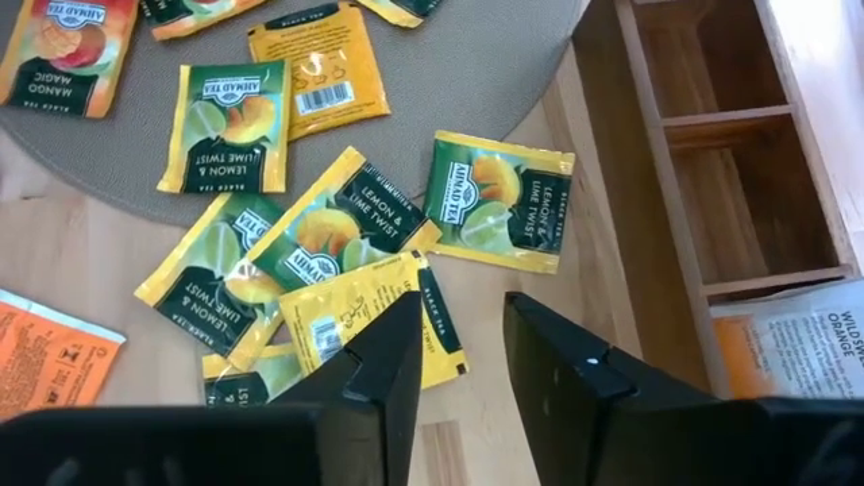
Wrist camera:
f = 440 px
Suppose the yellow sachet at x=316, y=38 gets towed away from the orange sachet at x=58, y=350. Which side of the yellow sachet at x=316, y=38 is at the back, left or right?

left

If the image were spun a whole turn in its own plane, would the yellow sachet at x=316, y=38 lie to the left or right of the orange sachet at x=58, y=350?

right

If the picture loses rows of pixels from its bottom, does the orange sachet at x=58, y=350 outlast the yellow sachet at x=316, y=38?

no

